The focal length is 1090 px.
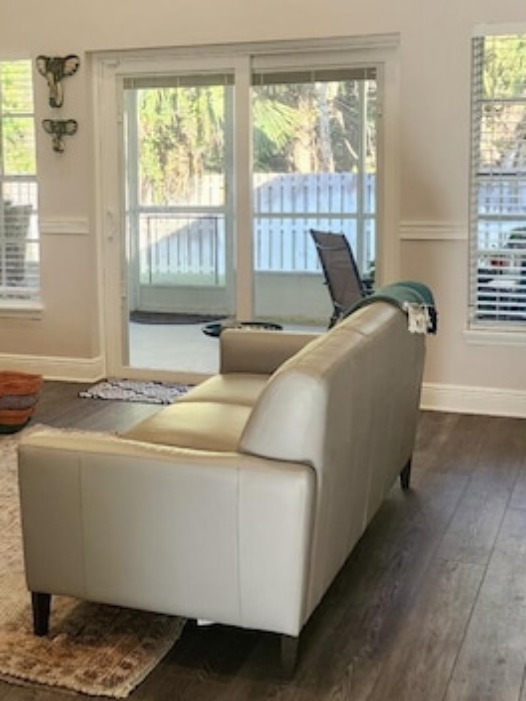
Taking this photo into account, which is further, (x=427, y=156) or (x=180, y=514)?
(x=427, y=156)

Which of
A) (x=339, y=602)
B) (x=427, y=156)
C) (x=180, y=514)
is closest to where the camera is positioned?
(x=180, y=514)

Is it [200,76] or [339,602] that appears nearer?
[339,602]

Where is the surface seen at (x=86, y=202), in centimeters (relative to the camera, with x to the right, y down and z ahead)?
(-110, -93, 669)

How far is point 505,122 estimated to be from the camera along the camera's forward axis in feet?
19.2

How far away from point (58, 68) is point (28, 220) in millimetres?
1010

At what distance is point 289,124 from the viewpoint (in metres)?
6.33

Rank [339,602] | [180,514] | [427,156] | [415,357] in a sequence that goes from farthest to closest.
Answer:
[427,156] → [415,357] → [339,602] → [180,514]

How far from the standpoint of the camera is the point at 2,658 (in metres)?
3.22

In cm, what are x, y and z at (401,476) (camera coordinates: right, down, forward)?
(58, 53, 482)

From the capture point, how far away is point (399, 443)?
433 centimetres

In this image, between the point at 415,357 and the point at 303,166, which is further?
the point at 303,166

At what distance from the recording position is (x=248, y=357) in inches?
192

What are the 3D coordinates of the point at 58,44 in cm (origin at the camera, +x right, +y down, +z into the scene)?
(-126, -190, 652)

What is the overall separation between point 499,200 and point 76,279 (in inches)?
103

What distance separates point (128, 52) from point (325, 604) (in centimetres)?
401

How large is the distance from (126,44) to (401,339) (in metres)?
3.26

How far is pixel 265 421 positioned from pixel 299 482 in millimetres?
195

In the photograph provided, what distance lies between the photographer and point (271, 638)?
346cm

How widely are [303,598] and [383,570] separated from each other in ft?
2.94

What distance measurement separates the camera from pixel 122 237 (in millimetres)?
6805

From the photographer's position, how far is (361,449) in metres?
3.58

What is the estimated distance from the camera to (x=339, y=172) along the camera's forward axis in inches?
247
